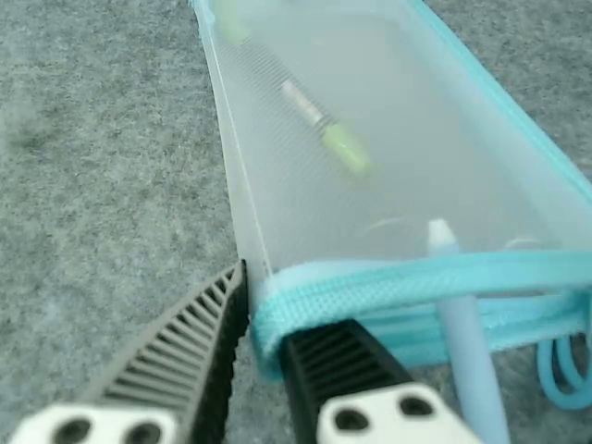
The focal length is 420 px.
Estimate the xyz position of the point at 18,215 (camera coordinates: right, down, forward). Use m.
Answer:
(-0.118, -0.005, 0.178)

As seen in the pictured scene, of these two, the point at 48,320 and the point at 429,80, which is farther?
the point at 429,80

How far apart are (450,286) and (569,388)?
0.102m

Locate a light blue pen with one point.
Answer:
(462, 324)

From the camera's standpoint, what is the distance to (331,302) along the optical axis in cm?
9.8

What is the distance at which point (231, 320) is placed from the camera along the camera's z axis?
0.105 meters

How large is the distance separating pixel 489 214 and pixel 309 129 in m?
0.084

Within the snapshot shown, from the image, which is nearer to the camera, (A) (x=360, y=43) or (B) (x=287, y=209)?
(B) (x=287, y=209)

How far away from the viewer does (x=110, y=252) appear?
0.174 metres

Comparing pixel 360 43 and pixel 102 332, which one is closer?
pixel 102 332

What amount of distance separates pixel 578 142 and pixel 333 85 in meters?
0.118

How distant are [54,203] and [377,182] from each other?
0.454ft

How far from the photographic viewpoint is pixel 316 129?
0.602 ft

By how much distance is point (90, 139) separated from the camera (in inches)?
7.53

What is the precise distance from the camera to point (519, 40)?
0.215 metres

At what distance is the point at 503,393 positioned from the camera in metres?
0.160

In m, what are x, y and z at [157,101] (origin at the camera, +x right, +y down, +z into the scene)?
(-0.065, -0.059, 0.199)

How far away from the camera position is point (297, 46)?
0.674 feet
